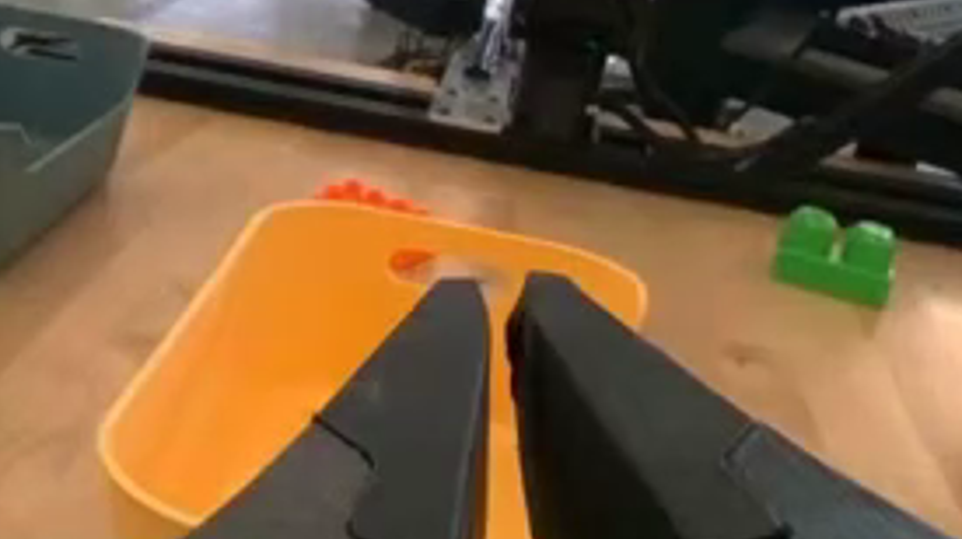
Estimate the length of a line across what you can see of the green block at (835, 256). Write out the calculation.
Physical size: about 6.1 cm
Endpoints: (782, 241), (893, 272)
Size in the image = sqrt((893 - 782)^2 + (272 - 241)^2) = 115 px
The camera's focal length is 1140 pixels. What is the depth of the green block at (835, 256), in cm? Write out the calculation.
Distance = focal length * physical size / size in the image = 1140 * 6.1 / 115 = 60.5 cm
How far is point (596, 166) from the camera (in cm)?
75.8
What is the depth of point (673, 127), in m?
0.903
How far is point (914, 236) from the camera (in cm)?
74.5
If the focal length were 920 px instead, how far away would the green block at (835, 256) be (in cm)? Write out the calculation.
Distance = focal length * physical size / size in the image = 920 * 6.1 / 115 = 48.8 cm
